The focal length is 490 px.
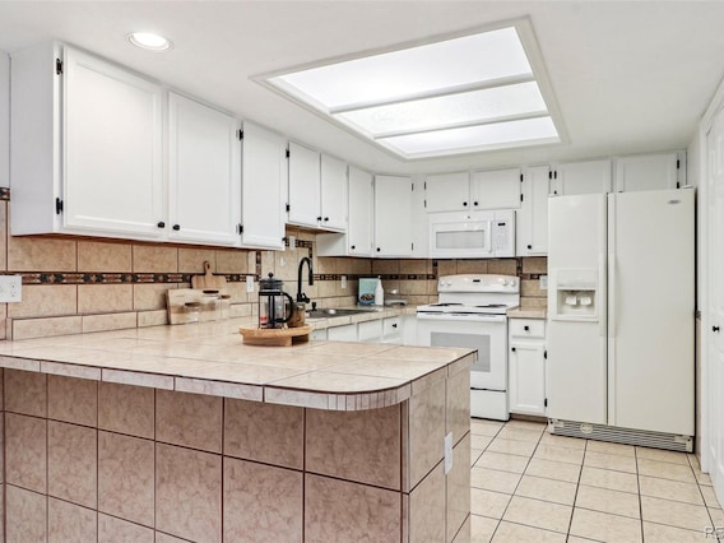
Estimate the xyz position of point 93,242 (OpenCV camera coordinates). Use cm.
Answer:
(-129, -14, 239)

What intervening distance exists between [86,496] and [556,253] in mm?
3171

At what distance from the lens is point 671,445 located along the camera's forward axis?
10.5ft

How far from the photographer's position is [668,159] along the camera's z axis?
3584mm

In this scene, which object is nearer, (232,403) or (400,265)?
(232,403)

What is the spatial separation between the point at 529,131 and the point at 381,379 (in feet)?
8.46

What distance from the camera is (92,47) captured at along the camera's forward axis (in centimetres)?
207

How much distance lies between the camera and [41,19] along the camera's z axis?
1.85 meters

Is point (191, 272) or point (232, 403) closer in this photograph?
point (232, 403)

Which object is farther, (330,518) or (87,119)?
(87,119)

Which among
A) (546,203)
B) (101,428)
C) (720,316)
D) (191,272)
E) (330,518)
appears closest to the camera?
(330,518)

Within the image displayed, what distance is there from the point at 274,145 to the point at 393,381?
7.78 feet

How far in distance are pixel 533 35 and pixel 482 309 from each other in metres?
2.50

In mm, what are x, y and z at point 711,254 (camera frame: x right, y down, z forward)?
(1953, -96, 2651)

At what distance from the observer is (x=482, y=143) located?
11.6 ft

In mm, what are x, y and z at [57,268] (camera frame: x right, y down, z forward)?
(-1376, -14, 2256)

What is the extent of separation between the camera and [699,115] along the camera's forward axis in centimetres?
282

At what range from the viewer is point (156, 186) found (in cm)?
238

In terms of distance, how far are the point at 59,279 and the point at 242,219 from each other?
996 mm

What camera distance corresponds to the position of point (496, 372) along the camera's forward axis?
3.90 meters

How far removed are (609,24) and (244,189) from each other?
6.67 feet

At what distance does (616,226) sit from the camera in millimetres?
3358

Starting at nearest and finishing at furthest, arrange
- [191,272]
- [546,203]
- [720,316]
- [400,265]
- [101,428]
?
[101,428]
[720,316]
[191,272]
[546,203]
[400,265]
